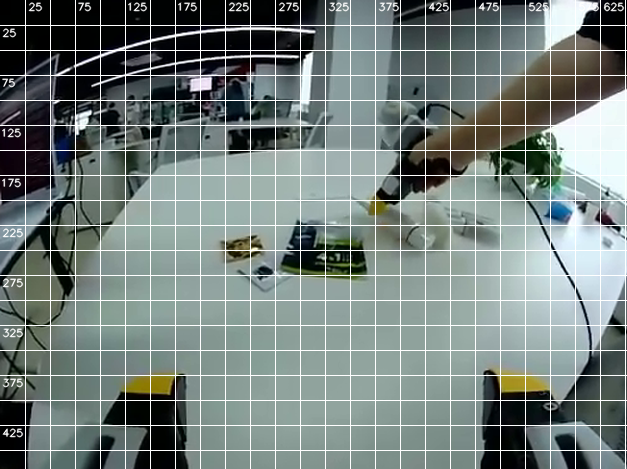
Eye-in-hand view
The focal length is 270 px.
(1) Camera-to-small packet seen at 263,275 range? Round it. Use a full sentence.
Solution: Relative to the camera, the small packet seen at 263,275 sits at a depth of 34 cm.
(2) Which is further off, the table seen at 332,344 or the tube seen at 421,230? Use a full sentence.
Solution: Seen from the camera, of the table seen at 332,344 and the tube seen at 421,230 the further one is the tube.
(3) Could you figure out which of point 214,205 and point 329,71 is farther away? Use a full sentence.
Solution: Checking point 214,205 against point 329,71, the farther from the camera turns out to be point 329,71.
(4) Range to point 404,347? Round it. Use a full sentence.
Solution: The distance between the camera and point 404,347 comes out to 24 cm.
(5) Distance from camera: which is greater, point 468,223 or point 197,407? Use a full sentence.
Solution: Of point 468,223 and point 197,407, the one with the larger depth is point 468,223.
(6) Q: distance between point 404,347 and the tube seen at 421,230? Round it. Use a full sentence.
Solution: The vector from point 404,347 to the tube seen at 421,230 has a length of 23 cm.
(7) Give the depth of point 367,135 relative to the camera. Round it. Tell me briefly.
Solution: Point 367,135 sits 305 cm from the camera.
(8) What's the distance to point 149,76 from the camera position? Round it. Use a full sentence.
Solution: Relative to the camera, point 149,76 sits at a depth of 476 cm.
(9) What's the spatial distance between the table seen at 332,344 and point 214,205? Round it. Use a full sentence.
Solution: Going straight from the table seen at 332,344 to point 214,205 covers 43 cm.
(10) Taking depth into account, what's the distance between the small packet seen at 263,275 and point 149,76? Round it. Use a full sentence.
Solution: The estimated distance from point 149,76 to the small packet seen at 263,275 is 721 cm.
